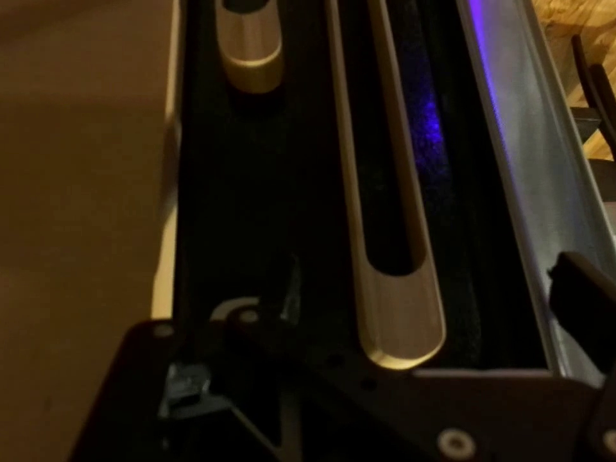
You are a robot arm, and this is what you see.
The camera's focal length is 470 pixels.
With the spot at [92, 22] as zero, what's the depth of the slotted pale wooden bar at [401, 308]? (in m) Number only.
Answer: -0.039
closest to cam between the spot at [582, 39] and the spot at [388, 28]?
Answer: spot at [388, 28]
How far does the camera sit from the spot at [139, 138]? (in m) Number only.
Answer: 0.171
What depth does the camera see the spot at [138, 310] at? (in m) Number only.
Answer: 0.147
